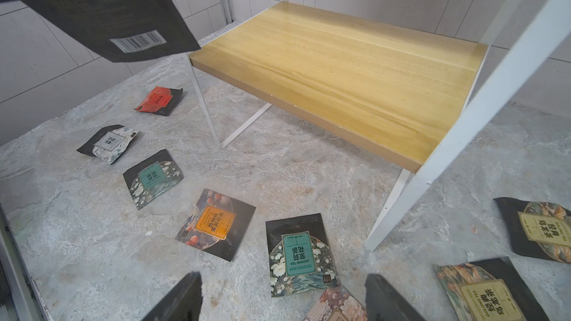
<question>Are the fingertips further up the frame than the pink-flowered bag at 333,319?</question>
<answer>yes</answer>
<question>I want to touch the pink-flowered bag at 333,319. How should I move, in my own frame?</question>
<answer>5.5 cm right, then 16.4 cm down, then 7.7 cm forward</answer>
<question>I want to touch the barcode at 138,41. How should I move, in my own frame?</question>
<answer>12.4 cm left, then 8.9 cm up, then 14.4 cm forward</answer>
